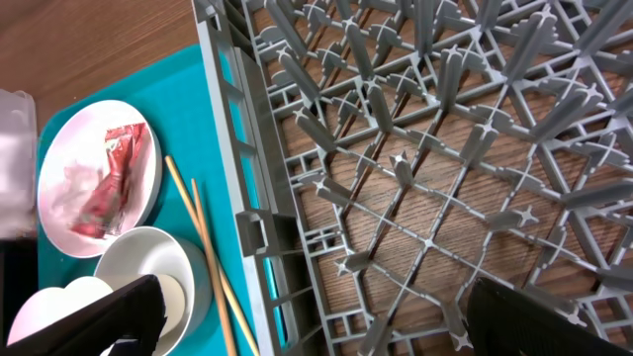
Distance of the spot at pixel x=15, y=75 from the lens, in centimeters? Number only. 49.9
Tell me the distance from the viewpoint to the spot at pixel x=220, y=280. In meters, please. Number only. 0.308
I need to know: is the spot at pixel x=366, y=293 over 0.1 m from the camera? yes
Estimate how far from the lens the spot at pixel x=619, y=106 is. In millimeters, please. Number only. 224
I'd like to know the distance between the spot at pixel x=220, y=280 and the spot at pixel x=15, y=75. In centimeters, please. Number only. 49.6
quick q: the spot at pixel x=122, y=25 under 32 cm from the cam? no
